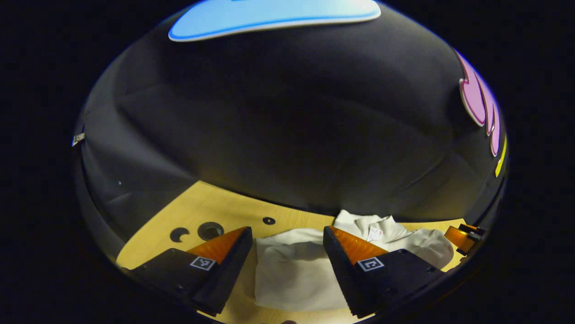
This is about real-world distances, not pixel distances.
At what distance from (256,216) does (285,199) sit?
0.073 m

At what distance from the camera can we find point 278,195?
26.5cm

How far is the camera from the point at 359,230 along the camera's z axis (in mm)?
250

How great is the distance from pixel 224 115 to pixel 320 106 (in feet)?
0.377

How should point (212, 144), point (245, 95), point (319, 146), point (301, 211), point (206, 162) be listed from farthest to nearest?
point (301, 211) → point (206, 162) → point (212, 144) → point (319, 146) → point (245, 95)

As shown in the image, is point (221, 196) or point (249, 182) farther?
point (221, 196)

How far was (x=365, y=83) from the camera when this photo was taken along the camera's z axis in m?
0.106

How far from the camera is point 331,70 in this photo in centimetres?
10.6

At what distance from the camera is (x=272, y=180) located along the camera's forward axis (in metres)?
0.234

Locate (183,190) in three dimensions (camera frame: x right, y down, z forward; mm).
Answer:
(-262, 79, 295)

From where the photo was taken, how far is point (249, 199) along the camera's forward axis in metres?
0.307

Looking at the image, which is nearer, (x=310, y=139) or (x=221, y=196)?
(x=310, y=139)

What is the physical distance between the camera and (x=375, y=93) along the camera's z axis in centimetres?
11.0

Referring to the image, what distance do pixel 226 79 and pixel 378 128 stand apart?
0.177 meters

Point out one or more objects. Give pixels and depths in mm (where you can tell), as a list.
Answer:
- cream garment (294, 272)
- wooden table (202, 207): 262 mm
- white tag (375, 233): 235 mm

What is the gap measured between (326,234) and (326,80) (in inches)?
6.63

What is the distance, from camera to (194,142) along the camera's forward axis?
211 millimetres

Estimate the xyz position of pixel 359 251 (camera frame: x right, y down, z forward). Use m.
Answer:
(0.052, 0.073, 0.078)
